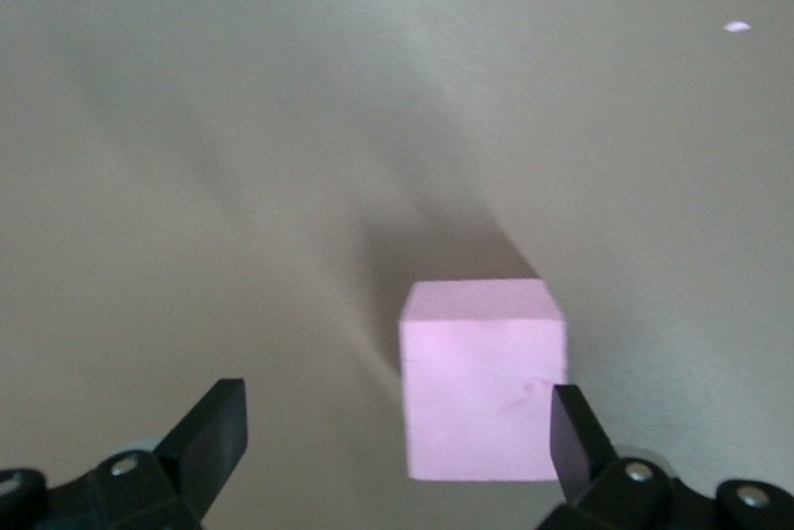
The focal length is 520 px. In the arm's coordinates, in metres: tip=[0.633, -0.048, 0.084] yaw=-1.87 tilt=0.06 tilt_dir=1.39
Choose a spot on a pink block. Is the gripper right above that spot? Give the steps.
Pink block: pixel (483, 341)
Where the gripper would land: (408, 375)
Offset right in the image ~ 0.027 m
Offset up in the image ~ 0.013 m
Image right, in the arm's axes = (cos(yaw), sin(yaw)) = (cos(-1.87), sin(-1.87)) = (-0.295, -0.956)
Image up, in the arm's axes = (-sin(yaw), cos(yaw)) = (0.956, -0.295)
Move = offset right * image right + offset up * image up = 0.027 * (-0.295, -0.956) + 0.013 * (0.956, -0.295) = (0.004, -0.030) m
Goal = tip + move = (0.633, -0.048) + (0.004, -0.030) = (0.637, -0.078) m
Distance to move = sqrt(0.004**2 + (-0.030)**2) = 0.030 m
Lined up (within 0.02 m)? 0.030 >= 0.02, so no
